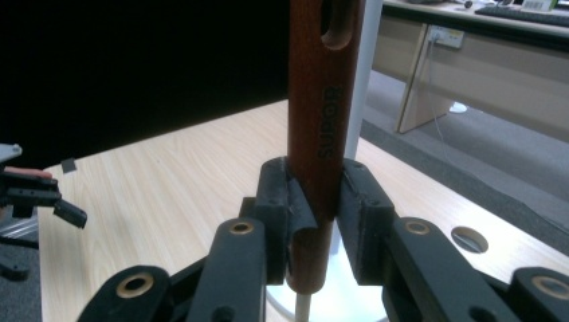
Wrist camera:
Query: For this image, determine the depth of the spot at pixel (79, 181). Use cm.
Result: 51.7
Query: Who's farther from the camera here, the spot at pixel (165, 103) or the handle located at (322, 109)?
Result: spot at pixel (165, 103)
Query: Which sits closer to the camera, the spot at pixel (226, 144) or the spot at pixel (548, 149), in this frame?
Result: spot at pixel (226, 144)
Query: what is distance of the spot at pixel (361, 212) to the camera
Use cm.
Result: 7.5
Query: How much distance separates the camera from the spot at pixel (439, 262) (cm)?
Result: 5.9
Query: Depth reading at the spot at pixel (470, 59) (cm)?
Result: 147.1
